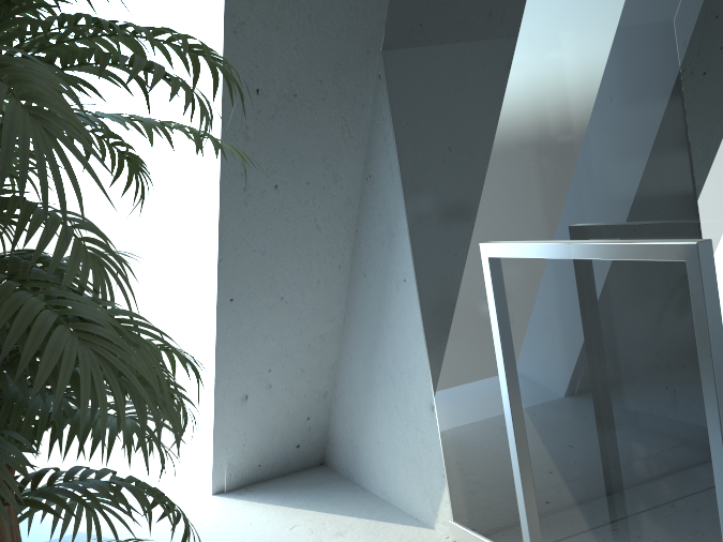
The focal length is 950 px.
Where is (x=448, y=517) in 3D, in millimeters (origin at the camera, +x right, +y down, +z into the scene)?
(243, 692, 2676)

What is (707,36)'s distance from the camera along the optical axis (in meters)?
1.49

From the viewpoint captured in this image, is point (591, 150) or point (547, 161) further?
point (547, 161)

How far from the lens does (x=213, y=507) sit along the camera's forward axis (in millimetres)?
3286

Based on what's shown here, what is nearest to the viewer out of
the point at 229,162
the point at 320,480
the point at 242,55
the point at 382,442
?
the point at 242,55

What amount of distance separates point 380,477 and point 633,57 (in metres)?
1.82

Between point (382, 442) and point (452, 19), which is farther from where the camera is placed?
point (382, 442)

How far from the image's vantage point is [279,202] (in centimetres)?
271

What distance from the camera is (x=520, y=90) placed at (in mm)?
1981

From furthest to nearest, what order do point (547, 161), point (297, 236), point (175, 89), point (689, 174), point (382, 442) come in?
point (382, 442) → point (297, 236) → point (547, 161) → point (689, 174) → point (175, 89)

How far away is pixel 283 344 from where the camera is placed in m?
3.09

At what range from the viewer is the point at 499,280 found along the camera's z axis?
198 centimetres

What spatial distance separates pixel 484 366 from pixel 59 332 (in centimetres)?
147

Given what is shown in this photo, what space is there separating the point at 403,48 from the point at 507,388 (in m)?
0.93

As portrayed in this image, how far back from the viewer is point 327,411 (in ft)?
11.2

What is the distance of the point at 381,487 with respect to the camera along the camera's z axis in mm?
3096

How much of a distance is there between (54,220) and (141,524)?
228cm

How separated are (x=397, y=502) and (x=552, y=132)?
1.51 meters

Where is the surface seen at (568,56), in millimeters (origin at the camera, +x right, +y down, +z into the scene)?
(394, -410, 1815)

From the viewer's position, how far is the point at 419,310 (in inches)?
103

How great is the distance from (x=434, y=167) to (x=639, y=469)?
35.7 inches

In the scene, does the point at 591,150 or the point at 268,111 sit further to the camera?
the point at 268,111

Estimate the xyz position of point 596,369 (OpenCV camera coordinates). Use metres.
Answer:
(0.47, 0.20, 1.92)
